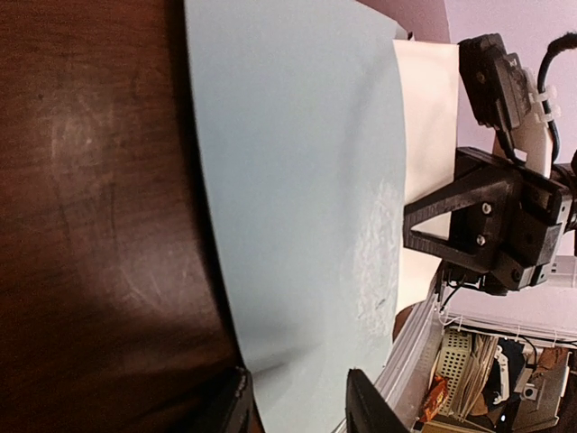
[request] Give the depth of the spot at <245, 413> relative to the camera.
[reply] 8.0 cm
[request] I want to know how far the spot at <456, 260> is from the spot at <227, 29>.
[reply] 17.1 cm
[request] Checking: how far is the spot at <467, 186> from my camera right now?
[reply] 15.3 cm
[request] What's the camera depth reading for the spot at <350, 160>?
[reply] 12.1 cm
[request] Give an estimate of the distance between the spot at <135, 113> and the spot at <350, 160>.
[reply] 8.6 cm
